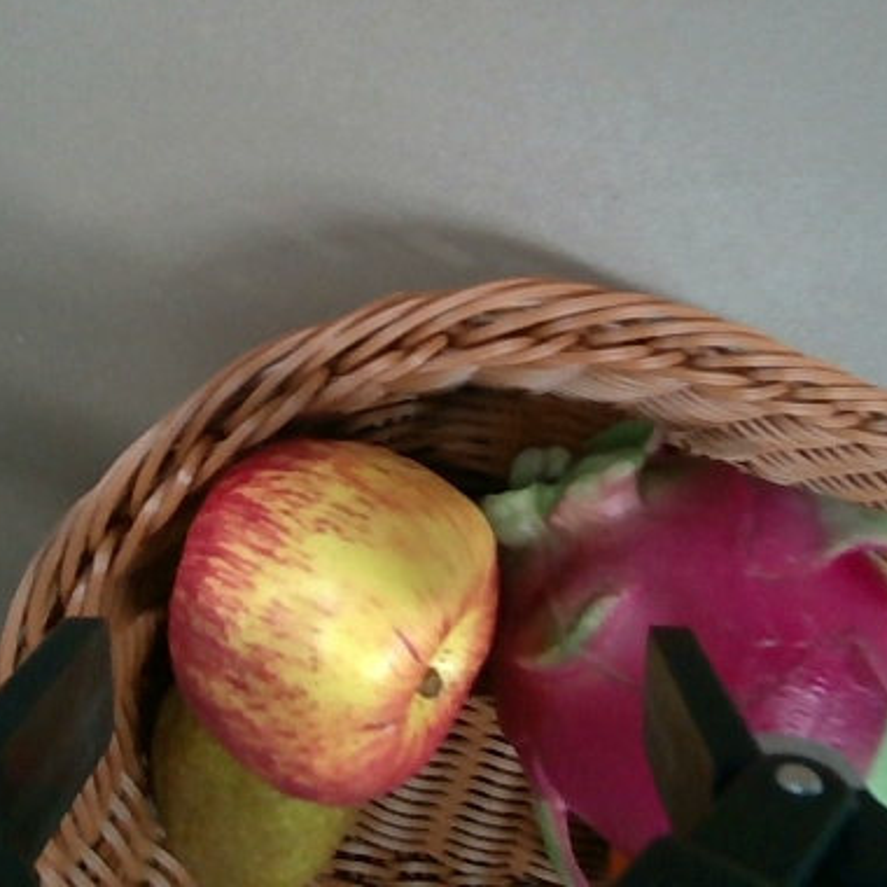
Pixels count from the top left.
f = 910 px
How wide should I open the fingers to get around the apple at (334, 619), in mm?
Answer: 67 mm.
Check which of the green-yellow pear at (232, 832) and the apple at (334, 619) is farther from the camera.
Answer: The green-yellow pear.
